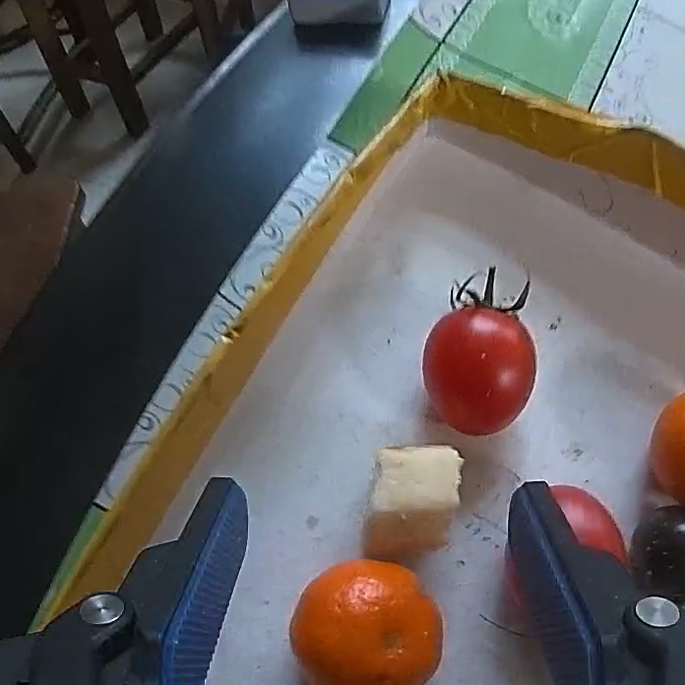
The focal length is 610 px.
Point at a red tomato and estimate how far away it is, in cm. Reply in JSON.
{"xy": [478, 359], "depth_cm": 14.6}
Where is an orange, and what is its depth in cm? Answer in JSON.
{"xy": [363, 626], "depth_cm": 12.0}
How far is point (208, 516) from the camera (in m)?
0.103
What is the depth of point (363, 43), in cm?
23.2
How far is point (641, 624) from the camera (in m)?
0.073
